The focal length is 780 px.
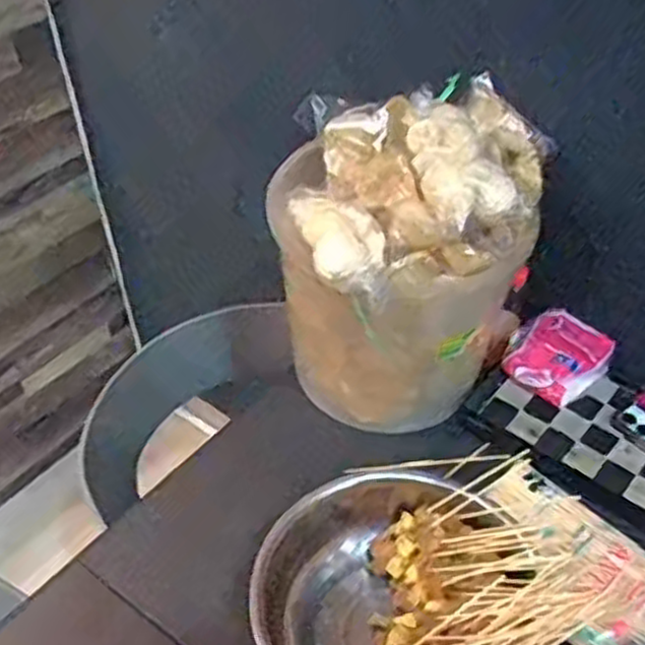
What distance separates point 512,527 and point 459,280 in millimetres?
256

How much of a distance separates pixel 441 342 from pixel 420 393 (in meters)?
0.089

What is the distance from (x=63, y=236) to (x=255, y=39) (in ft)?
2.034

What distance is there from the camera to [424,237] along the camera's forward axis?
77.0cm

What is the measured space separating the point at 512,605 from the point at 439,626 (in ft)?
0.248

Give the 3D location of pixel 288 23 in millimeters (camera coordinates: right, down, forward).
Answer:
(-41, -387, 1091)

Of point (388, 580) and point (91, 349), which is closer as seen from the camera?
point (388, 580)

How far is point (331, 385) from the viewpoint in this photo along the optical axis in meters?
0.939

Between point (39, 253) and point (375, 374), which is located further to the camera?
point (39, 253)

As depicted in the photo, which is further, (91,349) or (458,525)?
(91,349)

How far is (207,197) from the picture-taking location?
140.9 centimetres

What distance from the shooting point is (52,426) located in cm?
167.4

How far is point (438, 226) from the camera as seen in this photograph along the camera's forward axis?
0.758 m

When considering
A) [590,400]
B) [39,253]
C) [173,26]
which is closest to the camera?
[590,400]

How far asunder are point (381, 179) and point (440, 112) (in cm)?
8.8

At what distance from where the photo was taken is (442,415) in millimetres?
942

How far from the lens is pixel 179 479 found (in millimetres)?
1015

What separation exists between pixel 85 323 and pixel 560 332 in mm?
1061

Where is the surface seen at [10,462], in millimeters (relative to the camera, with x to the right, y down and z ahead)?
(-648, 295, 1640)

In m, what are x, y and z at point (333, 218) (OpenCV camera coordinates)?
(0.012, -0.097, 0.767)

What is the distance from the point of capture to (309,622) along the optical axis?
0.788 metres

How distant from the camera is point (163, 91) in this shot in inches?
53.52

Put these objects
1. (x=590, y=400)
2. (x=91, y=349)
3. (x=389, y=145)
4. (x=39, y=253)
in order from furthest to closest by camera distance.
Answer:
1. (x=91, y=349)
2. (x=39, y=253)
3. (x=590, y=400)
4. (x=389, y=145)
